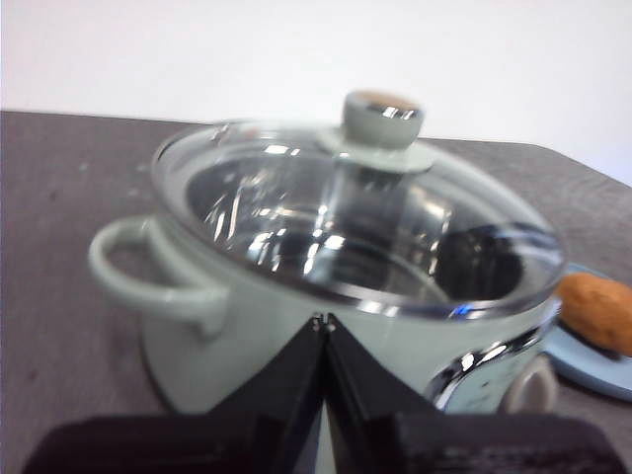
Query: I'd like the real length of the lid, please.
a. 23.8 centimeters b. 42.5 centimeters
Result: a
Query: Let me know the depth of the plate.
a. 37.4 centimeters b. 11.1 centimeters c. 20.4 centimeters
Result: a
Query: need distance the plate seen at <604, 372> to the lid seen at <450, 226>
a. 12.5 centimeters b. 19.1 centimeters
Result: b
